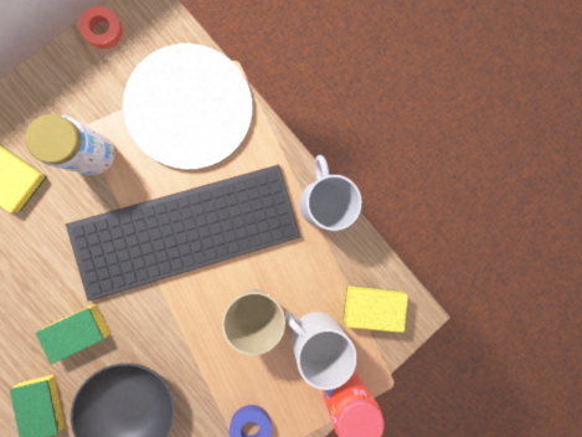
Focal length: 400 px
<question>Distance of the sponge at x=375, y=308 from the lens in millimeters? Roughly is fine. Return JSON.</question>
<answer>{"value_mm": 667}</answer>
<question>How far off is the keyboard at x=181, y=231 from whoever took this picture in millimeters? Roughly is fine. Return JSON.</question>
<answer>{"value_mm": 662}</answer>
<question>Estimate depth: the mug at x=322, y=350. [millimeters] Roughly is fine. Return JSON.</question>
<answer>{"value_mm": 693}</answer>
